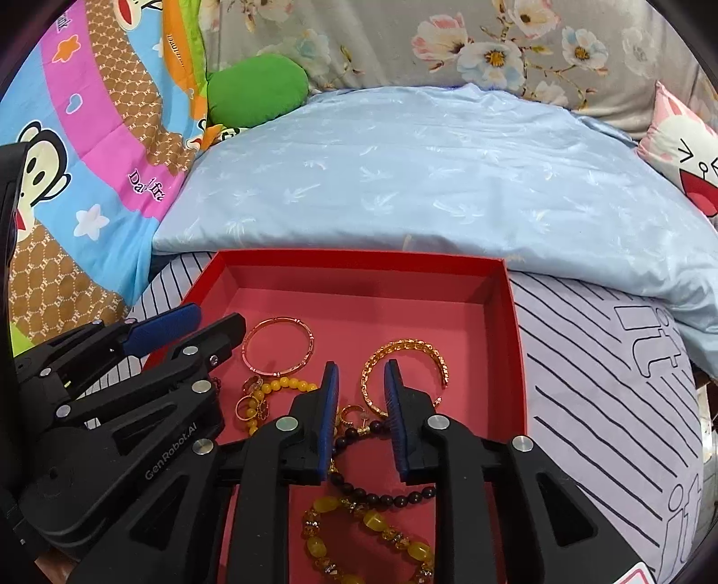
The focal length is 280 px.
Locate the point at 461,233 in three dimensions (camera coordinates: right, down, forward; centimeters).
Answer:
(8.6, -5.8, 22.0)

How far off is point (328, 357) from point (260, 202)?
0.212m

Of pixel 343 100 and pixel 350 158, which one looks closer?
pixel 350 158

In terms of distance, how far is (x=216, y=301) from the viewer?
0.759 feet

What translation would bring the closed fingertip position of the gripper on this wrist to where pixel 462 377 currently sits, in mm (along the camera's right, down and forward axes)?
(67, 14, 43)

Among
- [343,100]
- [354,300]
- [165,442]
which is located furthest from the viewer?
[343,100]

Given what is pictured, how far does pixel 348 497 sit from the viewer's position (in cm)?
12.8

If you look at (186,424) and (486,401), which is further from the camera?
(486,401)

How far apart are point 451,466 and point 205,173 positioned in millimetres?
556

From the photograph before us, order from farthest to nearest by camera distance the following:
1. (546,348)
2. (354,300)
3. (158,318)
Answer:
1. (354,300)
2. (546,348)
3. (158,318)

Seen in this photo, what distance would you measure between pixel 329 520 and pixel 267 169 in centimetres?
42.9

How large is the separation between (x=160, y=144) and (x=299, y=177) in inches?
15.50

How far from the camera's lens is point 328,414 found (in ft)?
0.285

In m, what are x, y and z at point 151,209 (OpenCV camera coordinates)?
(-0.351, -0.156, 0.352)

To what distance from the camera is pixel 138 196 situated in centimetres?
34.7

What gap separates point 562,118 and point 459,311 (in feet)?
2.607

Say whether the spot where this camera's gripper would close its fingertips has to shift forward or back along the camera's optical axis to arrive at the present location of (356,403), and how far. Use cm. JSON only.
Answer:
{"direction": "forward", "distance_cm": 4.4}

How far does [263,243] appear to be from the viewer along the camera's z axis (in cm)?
26.1

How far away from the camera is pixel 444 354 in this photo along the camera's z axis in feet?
0.611

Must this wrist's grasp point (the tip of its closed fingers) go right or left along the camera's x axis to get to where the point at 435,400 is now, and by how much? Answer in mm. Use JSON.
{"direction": "right", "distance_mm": 46}

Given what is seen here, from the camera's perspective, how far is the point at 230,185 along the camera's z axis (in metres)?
0.355

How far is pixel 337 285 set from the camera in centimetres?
22.7

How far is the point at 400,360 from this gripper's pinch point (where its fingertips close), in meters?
0.065

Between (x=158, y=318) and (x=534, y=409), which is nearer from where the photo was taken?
(x=158, y=318)

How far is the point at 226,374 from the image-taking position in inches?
7.79

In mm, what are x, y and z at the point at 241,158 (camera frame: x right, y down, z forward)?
(-228, -275, 446)

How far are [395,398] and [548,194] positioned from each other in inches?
12.06
